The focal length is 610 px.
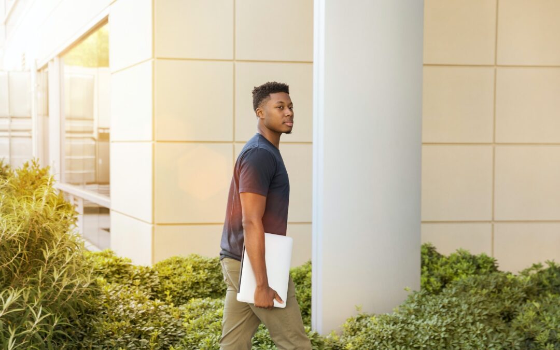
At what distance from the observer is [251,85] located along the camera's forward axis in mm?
7602

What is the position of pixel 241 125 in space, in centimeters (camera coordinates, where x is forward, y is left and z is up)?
(757, 47, 61)

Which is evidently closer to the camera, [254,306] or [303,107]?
[254,306]

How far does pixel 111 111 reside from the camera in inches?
362

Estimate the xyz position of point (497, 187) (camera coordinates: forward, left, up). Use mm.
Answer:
(7930, -2810, -161)

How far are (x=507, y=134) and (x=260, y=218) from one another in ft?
18.9

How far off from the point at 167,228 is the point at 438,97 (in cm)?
382

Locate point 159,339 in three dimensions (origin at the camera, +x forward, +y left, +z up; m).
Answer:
(4.57, 0.90, -1.23)

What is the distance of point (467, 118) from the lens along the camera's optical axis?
7863mm

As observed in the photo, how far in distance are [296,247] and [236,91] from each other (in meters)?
2.07

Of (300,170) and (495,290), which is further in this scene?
(300,170)

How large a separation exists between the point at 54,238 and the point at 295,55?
4104 millimetres

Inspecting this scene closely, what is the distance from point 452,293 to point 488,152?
3.28 m

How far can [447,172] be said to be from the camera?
7.89 m

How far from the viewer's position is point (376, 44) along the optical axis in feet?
15.9

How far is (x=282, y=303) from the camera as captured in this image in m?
3.13

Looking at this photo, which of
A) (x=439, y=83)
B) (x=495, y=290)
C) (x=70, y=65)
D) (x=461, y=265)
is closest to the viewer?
(x=495, y=290)

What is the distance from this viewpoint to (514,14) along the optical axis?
7871mm

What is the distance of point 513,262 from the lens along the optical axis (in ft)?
26.2

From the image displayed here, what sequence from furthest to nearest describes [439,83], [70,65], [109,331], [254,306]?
[70,65] > [439,83] > [109,331] > [254,306]

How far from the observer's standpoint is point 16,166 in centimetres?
1969

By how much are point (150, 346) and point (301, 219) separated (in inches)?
138

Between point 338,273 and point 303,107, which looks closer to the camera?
point 338,273
